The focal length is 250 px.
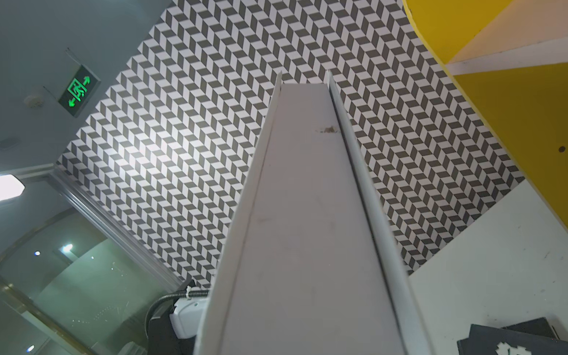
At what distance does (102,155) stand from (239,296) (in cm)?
80.4

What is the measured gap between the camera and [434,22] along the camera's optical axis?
22.4cm

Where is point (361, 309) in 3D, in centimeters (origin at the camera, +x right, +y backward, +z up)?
(2.1, -6.6, -3.3)

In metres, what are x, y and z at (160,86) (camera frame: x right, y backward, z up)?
(-0.315, -0.636, 0.218)

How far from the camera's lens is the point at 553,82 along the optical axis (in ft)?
0.693

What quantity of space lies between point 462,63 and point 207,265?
29.88 inches

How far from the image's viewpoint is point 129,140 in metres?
0.682

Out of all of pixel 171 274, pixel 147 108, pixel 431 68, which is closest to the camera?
pixel 431 68

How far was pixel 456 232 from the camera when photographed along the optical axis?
64.5 cm

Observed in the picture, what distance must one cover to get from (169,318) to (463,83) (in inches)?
19.36

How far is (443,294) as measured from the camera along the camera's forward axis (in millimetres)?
519

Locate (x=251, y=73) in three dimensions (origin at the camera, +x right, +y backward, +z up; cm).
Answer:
(-7.8, -60.4, 24.1)

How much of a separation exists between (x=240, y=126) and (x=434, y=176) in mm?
517

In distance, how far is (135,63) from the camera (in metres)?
0.628

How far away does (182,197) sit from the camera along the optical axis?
711 millimetres

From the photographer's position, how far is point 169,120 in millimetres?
657

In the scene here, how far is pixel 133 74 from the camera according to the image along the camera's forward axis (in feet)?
2.085

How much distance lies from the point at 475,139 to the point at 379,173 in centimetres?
24.4

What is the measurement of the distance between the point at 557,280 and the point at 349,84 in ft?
1.649

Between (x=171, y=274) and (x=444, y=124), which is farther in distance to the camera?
(x=171, y=274)

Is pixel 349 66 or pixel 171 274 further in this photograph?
pixel 171 274

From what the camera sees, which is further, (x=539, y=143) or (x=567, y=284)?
(x=567, y=284)

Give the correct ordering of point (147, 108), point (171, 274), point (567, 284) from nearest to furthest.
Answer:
point (567, 284), point (147, 108), point (171, 274)
